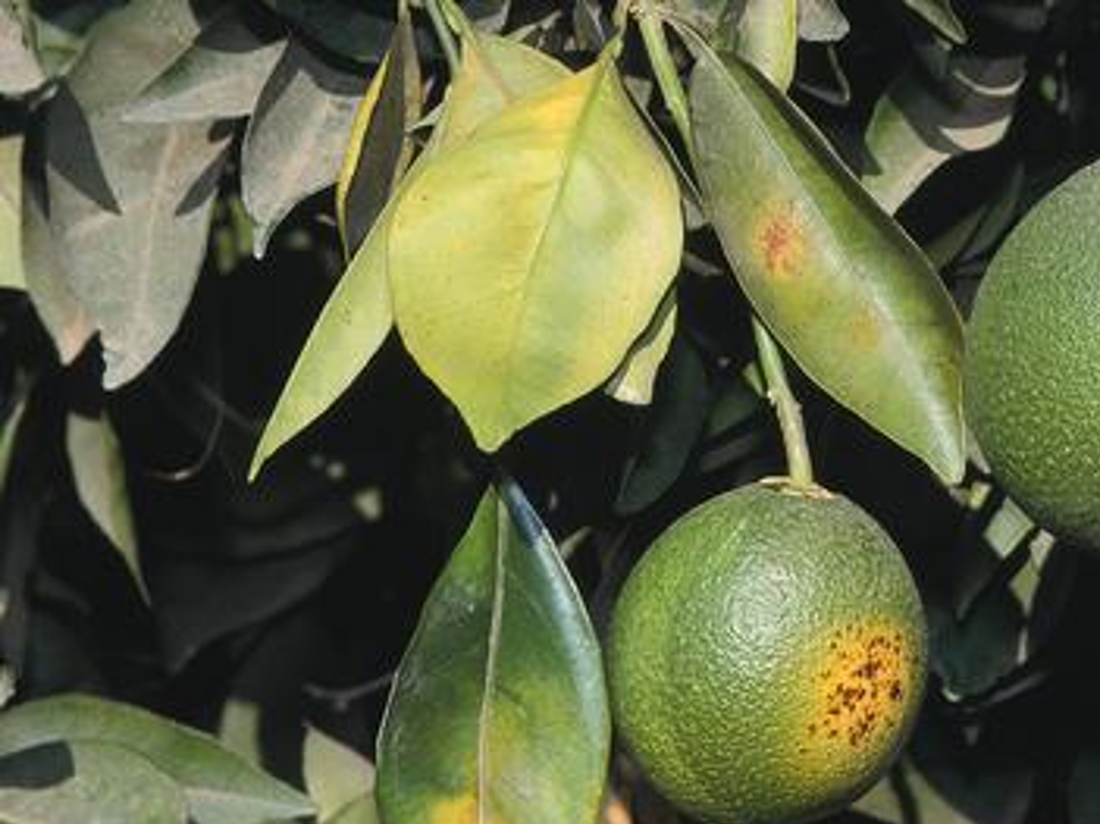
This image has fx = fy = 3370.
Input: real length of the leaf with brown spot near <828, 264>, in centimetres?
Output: 8
